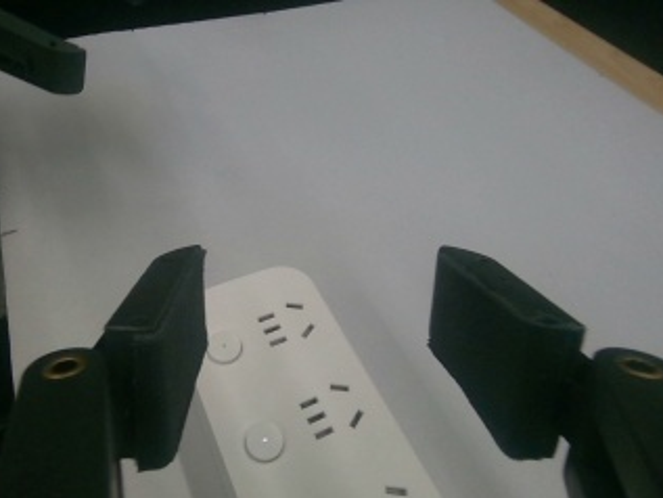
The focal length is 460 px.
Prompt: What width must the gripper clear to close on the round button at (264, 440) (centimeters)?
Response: ~1.4 cm

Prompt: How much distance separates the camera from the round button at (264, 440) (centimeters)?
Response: ~17.1 cm

